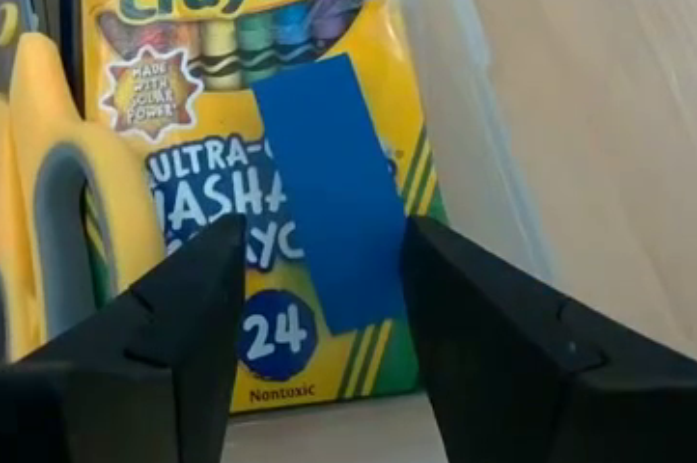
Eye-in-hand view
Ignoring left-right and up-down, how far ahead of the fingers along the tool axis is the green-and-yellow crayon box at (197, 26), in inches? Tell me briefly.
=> The green-and-yellow crayon box is 1.3 in ahead.
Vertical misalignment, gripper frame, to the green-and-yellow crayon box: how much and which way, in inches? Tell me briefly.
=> It's 1.3 in up.
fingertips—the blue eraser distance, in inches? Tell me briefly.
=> About 0.3 in straight-line.
